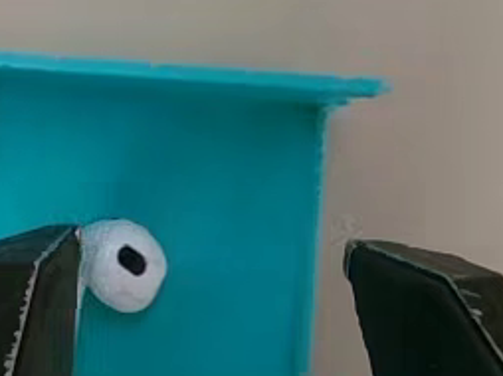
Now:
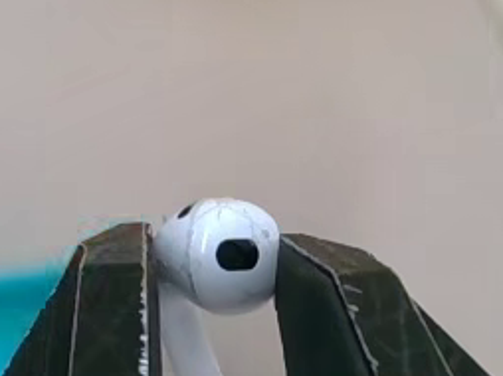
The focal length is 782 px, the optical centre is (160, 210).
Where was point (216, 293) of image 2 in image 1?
moved
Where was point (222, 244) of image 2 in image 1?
moved
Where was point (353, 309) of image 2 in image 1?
on the gripper
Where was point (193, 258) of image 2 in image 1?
moved
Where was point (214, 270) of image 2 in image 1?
moved
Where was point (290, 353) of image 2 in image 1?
on the gripper
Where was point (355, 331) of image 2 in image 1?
on the gripper
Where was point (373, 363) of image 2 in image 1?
on the gripper
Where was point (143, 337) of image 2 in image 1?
on the gripper
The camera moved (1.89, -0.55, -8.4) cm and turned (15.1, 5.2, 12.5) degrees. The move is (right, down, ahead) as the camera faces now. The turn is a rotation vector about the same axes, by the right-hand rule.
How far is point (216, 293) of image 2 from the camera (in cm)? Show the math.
Match in image 1: it moved, so can't triangulate
Estimated depth: about 9.8 cm
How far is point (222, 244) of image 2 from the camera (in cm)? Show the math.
Match in image 1: it moved, so can't triangulate
Estimated depth: about 9.8 cm
